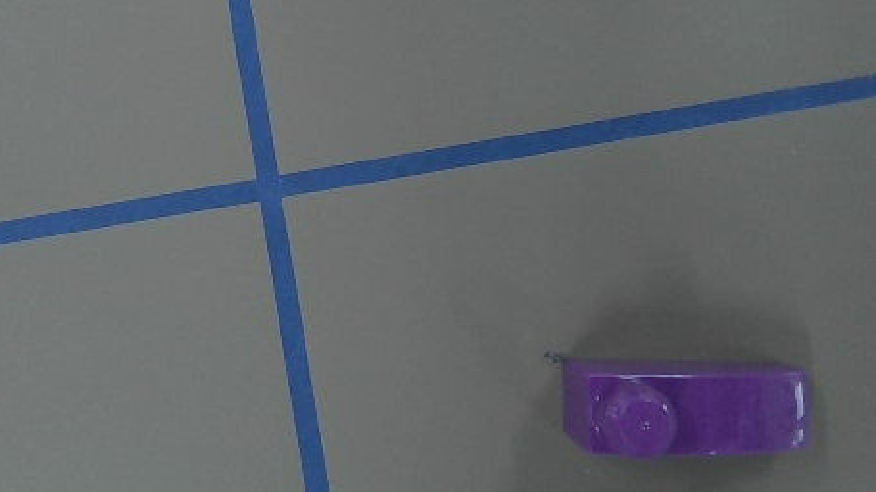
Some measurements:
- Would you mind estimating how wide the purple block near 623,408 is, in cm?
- 3.5 cm
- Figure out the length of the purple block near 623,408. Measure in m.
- 0.092 m
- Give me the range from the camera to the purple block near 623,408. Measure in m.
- 0.325 m
